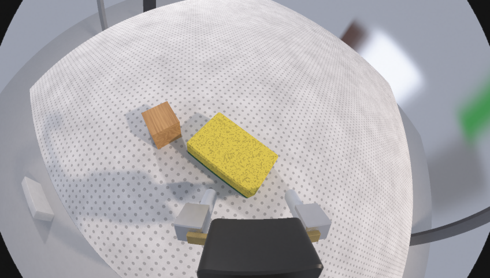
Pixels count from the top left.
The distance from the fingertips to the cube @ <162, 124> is 13.7 cm.
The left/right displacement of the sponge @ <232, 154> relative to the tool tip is 2.2 cm to the left.
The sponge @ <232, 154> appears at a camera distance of 20.1 cm.
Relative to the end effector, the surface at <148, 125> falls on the left.
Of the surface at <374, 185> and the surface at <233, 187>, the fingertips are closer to the surface at <233, 187>.
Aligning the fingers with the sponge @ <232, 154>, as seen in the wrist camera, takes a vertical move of 4.2 cm up.
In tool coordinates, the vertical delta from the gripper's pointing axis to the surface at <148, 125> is 8.2 cm up.
